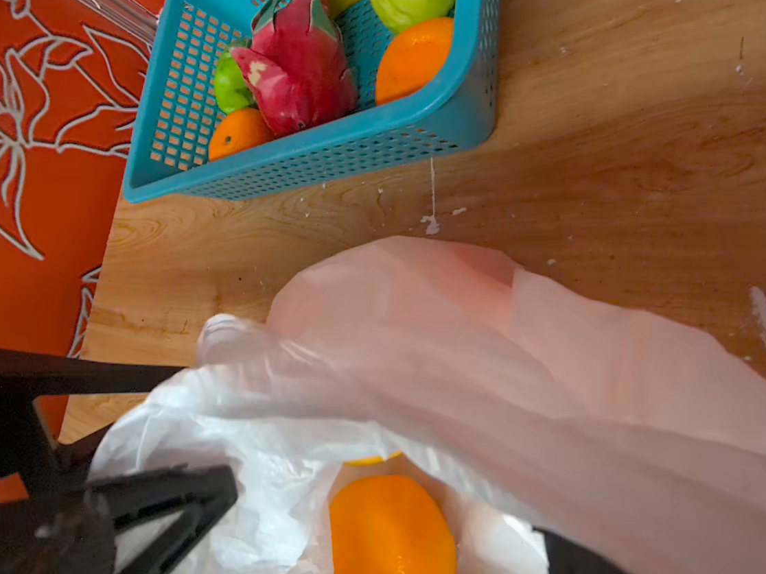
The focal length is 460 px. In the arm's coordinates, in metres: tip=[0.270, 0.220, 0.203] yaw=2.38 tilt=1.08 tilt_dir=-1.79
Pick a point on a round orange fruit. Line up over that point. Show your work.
Round orange fruit: at (241, 131)
Going straight down, the gripper lands at: (595, 479)
Gap right in the picture ≈ -0.221 m
Gap up in the picture ≈ 0.266 m
Picture right, in the arm's axes = (cos(yaw), sin(yaw)) = (cos(2.38), sin(2.38)) = (-0.724, 0.690)
Picture up, in the arm's axes = (-sin(yaw), cos(yaw)) = (-0.690, -0.724)
Move = gap right × picture right + gap up × picture up = -0.221 × (-0.724, 0.690) + 0.266 × (-0.690, -0.724) = (-0.024, -0.345) m
Target = tip + move = (0.270, 0.220) + (-0.024, -0.345) = (0.246, -0.125) m
Distance to move = √((-0.024)² + (-0.345)²) = 0.346 m
Lined up before moving (within 0.02 m)? 0.346 ≥ 0.02, so no
